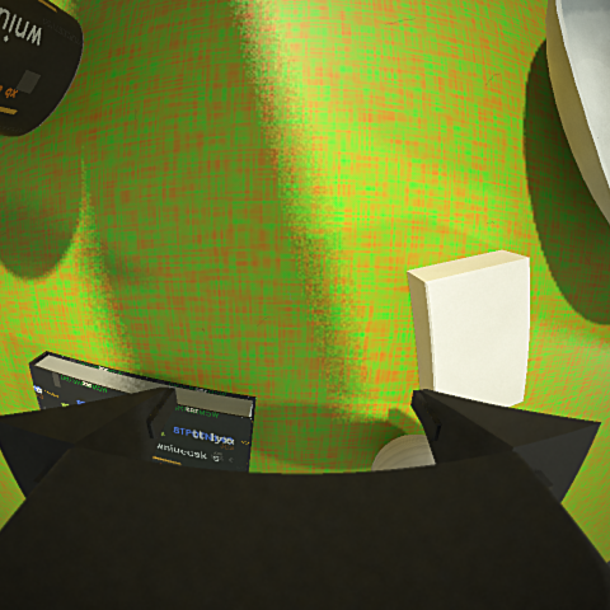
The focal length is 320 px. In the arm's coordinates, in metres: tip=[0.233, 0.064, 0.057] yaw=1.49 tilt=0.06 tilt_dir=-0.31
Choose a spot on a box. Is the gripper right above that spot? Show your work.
Box: at (473, 325)
Going straight down, the gripper lands at: (296, 335)
Gap right in the picture ≈ 0.071 m
Gap up in the picture ≈ 0.014 m
Picture right, in the arm's axes = (cos(yaw), sin(yaw)) = (cos(1.49), sin(1.49)) = (0.081, 0.997)
Picture up, in the arm's axes = (-sin(yaw), cos(yaw)) = (-0.997, 0.081)
Move = gap right × picture right + gap up × picture up = 0.071 × (0.081, 0.997) + 0.014 × (-0.997, 0.081) = (-0.008, 0.072) m
Goal = tip + move = (0.233, 0.064) + (-0.008, 0.072) = (0.225, 0.136) m
Distance to move = √((-0.008)² + 0.072²) = 0.072 m
Lined up (within 0.02 m)? 0.072 ≥ 0.02, so no
